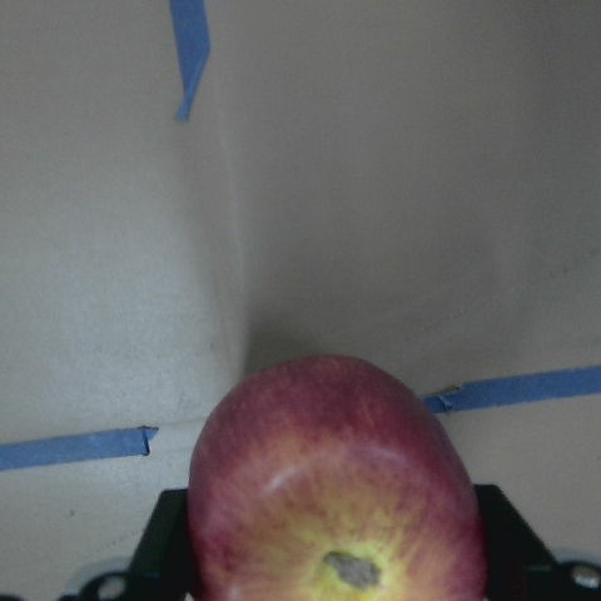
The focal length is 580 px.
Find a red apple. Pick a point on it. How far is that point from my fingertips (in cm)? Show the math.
Where the fingertips would meet: at (327, 510), depth ~ 16.0 cm
Red apple: at (332, 488), depth ~ 12.8 cm
Ahead = object depth - fingertip depth = 12.8 - 16.0 = -3.2 cm
Right of the fingertips ~ -0.1 cm
Down from the fingertips ~ -1.6 cm
Straight-line distance = sqrt(ahead**2 + right**2 + down**2) = sqrt((-3.2)**2 + (-0.1)**2 + (-1.6)**2) = 3.6 cm
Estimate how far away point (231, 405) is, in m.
0.150
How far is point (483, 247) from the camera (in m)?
0.180
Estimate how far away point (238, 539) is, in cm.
12.8
